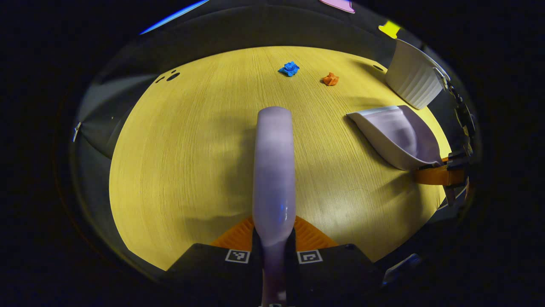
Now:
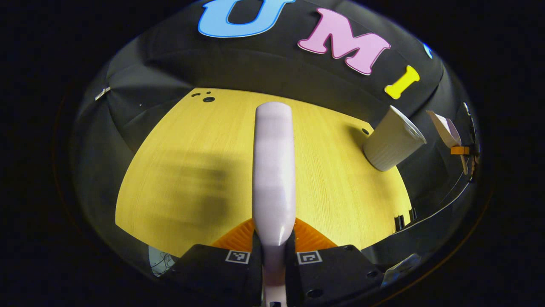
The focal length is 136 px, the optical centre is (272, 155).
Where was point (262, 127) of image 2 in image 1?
moved
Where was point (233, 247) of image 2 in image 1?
on the gripper
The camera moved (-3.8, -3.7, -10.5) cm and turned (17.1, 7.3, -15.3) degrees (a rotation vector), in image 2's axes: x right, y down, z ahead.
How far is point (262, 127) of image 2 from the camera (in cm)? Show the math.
Match in image 1: it moved, so can't triangulate
Depth by eye ≈ 12.6 cm
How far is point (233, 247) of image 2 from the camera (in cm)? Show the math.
Match in image 1: it moves with the camera, so can't triangulate
Depth by eye ≈ 7.8 cm
